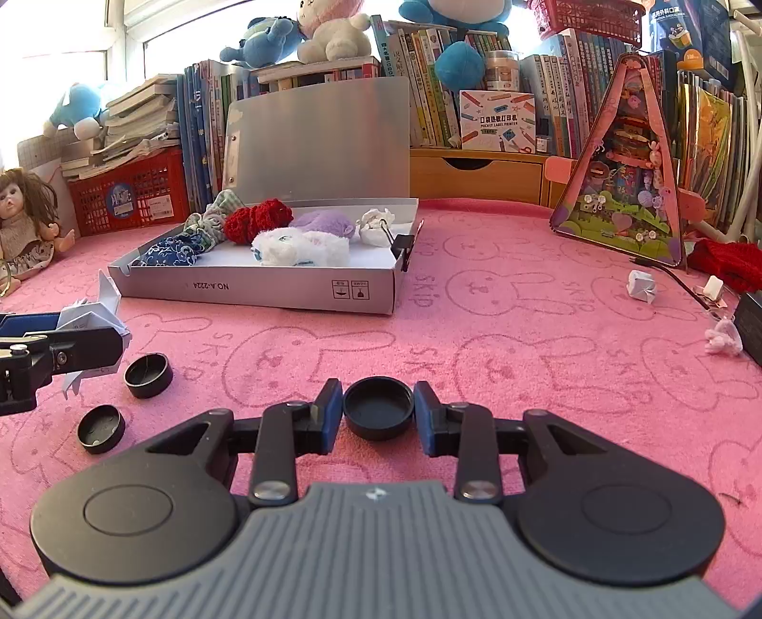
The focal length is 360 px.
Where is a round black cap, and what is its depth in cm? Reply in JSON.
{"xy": [378, 412], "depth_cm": 14.6}
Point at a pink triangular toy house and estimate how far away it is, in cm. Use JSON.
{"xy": [624, 181], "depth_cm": 32.5}
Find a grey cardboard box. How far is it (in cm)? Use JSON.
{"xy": [267, 288], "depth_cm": 25.5}
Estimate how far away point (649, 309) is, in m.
0.237
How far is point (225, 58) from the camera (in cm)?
48.7
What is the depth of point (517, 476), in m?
0.123
